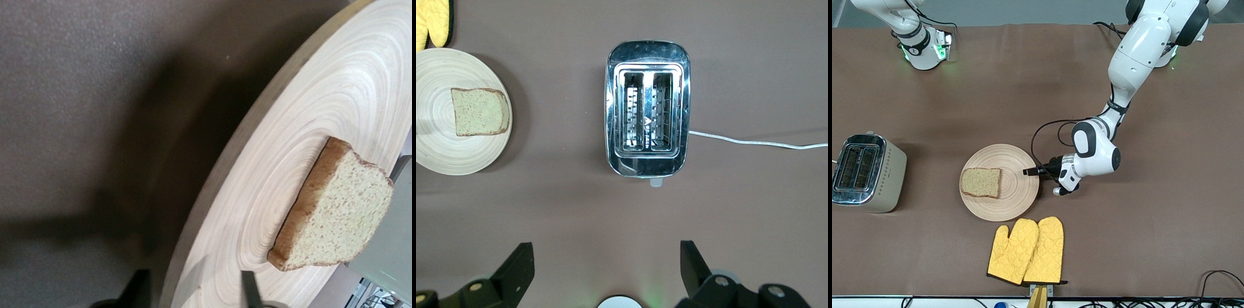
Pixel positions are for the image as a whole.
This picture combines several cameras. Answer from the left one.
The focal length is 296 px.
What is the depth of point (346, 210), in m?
0.27
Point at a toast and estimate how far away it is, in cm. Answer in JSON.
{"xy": [340, 209], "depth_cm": 26.1}
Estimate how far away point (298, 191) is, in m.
0.24
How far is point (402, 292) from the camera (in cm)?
50.4
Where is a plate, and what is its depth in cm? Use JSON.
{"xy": [272, 190], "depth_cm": 20.6}
